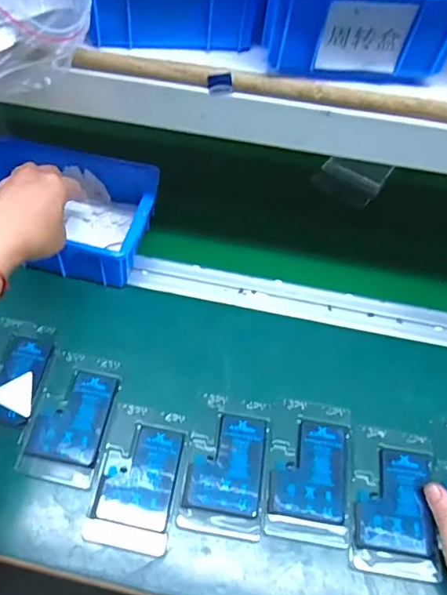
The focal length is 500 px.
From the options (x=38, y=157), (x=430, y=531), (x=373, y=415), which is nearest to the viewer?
(x=430, y=531)

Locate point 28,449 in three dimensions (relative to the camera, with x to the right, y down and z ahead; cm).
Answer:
(-18.0, 14.1, 43.1)

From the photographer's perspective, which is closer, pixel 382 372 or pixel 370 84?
pixel 370 84

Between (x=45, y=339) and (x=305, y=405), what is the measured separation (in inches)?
10.51

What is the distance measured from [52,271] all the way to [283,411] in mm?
286

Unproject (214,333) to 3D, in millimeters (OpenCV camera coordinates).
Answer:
(-11, 40, 523)

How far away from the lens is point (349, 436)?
0.47 m

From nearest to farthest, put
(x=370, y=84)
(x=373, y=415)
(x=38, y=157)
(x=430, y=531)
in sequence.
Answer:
(x=370, y=84)
(x=430, y=531)
(x=373, y=415)
(x=38, y=157)

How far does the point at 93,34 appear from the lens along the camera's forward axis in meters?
0.38

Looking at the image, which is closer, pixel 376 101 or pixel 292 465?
pixel 376 101

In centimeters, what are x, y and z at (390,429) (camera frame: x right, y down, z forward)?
(15.5, 12.6, 47.8)

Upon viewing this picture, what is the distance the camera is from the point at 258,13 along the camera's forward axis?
0.38 m

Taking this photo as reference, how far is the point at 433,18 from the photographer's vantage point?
1.157ft

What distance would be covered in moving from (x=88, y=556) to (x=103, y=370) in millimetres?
172

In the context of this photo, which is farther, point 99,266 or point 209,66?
point 99,266

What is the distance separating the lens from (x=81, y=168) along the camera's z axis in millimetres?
577

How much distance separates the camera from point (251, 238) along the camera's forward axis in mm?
846

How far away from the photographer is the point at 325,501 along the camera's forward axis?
43.8 cm

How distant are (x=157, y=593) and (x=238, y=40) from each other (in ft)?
1.43

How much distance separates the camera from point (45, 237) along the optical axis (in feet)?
1.37

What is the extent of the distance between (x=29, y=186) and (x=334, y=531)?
0.39 m

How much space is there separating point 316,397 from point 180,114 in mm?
281

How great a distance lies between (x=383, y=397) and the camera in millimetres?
497
